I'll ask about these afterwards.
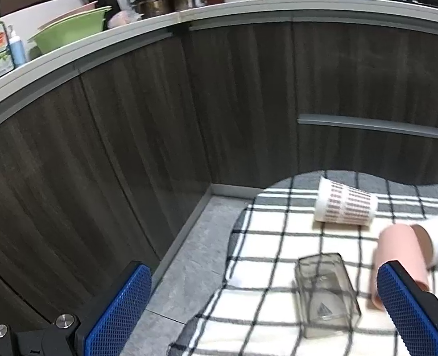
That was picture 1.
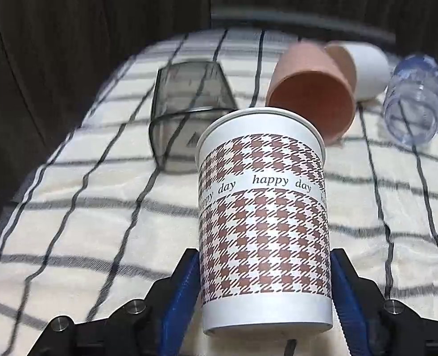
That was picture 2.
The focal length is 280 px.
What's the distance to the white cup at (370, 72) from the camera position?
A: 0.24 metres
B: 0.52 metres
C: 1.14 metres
A
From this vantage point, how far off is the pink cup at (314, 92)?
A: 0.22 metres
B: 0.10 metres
A
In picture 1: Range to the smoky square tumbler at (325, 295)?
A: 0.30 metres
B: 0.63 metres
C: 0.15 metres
A
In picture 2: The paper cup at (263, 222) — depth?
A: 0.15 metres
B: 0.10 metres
B
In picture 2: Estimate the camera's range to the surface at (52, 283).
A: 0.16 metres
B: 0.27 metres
A
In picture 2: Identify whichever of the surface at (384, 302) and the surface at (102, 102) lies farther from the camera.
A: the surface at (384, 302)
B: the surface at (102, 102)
B
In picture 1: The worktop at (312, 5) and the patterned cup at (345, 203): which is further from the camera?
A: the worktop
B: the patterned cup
A
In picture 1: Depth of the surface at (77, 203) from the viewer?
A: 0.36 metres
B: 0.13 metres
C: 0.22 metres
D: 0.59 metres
D
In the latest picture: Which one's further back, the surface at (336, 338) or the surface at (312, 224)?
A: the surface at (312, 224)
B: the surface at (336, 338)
B
